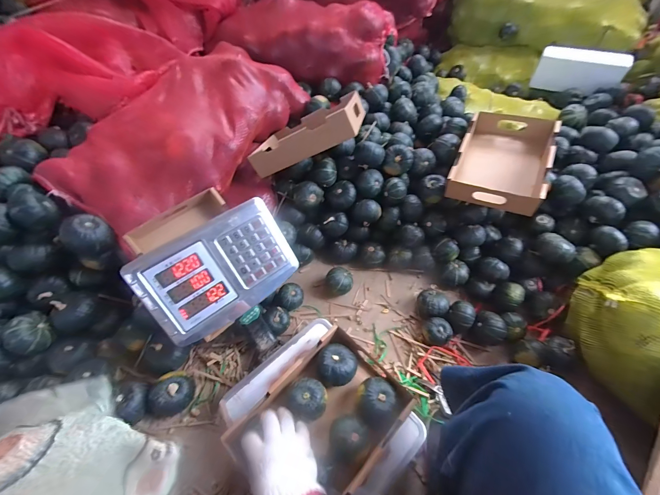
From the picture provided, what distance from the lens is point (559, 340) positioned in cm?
70.8

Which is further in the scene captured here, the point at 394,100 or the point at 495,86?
the point at 495,86

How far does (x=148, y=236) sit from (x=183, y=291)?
29.2 centimetres

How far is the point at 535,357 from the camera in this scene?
0.649m

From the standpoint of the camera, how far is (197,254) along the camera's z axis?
18.06 inches

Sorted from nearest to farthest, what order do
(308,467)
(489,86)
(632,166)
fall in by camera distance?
(308,467)
(632,166)
(489,86)

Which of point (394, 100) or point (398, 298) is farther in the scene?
point (394, 100)

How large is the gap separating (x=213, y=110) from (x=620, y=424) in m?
1.243

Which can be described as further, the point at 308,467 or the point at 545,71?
the point at 545,71

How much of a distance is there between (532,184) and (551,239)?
154 millimetres

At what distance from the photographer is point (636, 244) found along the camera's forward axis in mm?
707

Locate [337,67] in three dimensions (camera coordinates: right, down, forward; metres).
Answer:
(0.026, -0.606, 0.935)

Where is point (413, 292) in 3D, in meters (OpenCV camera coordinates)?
(0.252, 0.137, 0.840)

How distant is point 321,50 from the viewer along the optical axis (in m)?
0.921

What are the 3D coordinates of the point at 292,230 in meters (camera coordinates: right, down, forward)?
(-0.111, -0.051, 0.827)

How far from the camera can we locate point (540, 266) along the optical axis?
0.812 meters

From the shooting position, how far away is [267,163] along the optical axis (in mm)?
763

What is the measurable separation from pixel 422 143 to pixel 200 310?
34.40 inches

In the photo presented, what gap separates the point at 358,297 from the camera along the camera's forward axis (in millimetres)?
826

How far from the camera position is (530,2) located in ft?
3.884

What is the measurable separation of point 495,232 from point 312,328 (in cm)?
62.1

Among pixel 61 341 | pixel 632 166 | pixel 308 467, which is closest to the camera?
pixel 308 467

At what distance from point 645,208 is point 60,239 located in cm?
145.6
